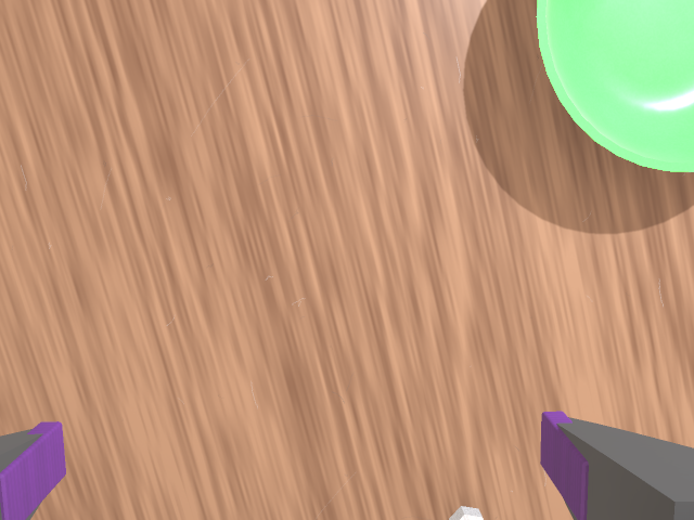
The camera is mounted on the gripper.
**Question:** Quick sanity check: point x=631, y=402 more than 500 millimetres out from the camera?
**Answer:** no

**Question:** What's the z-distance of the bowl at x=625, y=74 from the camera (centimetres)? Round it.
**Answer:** 23 centimetres

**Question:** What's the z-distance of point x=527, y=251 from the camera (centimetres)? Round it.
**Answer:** 25 centimetres

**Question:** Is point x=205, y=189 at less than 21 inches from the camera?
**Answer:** yes

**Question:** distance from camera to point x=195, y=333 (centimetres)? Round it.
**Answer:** 24 centimetres

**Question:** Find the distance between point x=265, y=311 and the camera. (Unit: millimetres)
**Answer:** 244 millimetres

